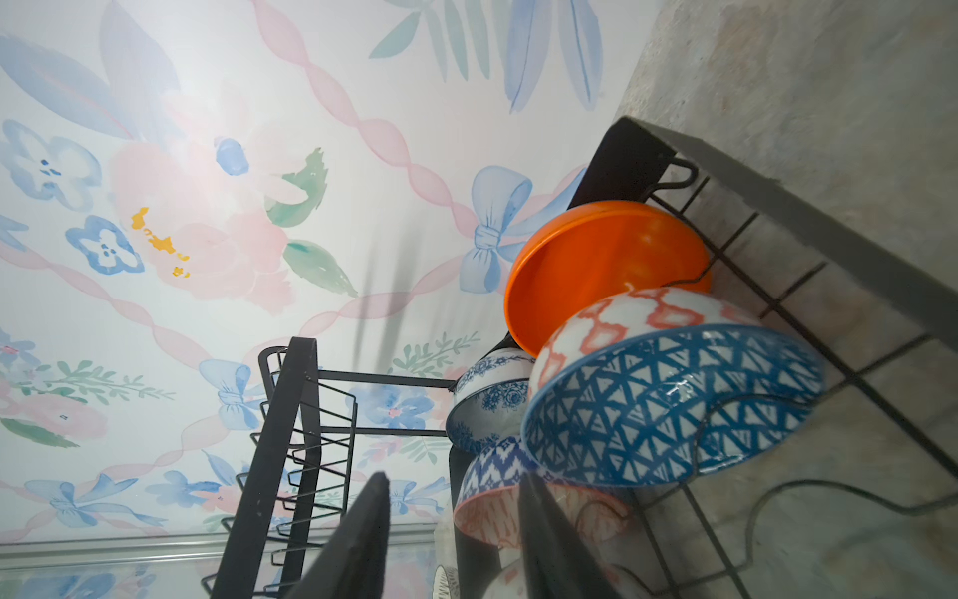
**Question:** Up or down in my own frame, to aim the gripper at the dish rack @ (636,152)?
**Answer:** up

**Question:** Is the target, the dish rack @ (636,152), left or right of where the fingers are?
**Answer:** right

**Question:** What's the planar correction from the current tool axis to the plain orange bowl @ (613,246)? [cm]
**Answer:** 9.5cm to the right, 2.7cm up

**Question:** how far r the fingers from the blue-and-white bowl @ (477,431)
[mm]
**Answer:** 229mm

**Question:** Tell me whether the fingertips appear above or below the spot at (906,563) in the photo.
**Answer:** above

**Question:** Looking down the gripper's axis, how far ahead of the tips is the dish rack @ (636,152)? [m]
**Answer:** 0.153m

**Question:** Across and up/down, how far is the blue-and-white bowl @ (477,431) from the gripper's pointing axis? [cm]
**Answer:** 2.5cm to the right, 15.5cm down

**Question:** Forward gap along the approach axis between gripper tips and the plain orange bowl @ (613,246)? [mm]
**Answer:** 123mm

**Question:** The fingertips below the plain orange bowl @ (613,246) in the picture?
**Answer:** yes

